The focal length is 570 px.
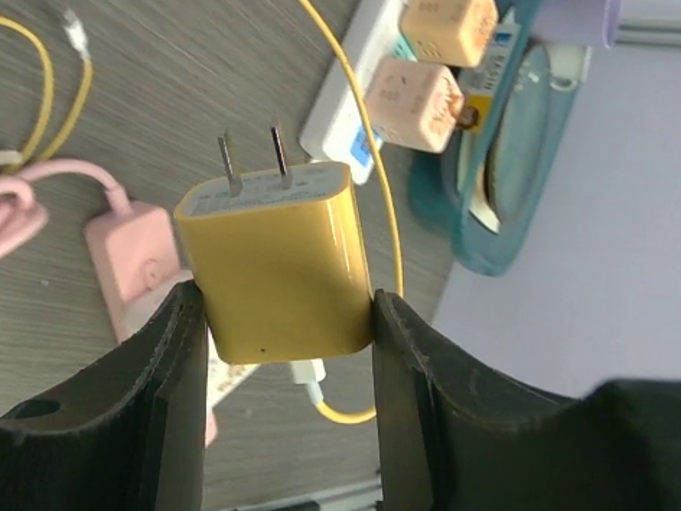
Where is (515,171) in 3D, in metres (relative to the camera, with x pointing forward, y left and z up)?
(0.733, -0.223, 0.108)

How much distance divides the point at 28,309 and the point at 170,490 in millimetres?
254

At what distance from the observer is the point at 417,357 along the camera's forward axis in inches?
3.82

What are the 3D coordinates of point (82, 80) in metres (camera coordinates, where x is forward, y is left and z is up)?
(0.292, 0.138, 0.094)

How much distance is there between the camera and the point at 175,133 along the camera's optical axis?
353 millimetres

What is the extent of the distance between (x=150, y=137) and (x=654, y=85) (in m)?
0.742

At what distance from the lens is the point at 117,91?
1.022 ft

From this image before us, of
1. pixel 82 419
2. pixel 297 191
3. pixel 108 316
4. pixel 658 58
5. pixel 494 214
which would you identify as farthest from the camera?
pixel 658 58

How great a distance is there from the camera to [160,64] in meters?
0.330

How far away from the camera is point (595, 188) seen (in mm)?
807

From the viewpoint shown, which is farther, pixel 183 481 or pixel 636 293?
pixel 636 293

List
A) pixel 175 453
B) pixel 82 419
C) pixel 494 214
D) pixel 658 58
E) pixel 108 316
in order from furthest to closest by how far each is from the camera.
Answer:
1. pixel 658 58
2. pixel 494 214
3. pixel 108 316
4. pixel 175 453
5. pixel 82 419

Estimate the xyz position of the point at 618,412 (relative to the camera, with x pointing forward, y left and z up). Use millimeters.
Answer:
(41, -19, -11)

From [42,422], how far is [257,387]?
0.462m

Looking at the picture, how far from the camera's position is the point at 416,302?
75.0 centimetres

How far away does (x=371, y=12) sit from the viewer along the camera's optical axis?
0.456m

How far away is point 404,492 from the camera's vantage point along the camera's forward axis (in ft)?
0.338

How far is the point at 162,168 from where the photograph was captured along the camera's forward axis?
1.159 feet

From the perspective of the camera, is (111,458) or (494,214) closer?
(111,458)

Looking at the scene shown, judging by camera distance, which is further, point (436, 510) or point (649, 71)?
point (649, 71)

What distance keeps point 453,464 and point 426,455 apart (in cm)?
1.3

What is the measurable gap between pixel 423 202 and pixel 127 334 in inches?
15.42

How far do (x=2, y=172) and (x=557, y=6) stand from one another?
0.575m
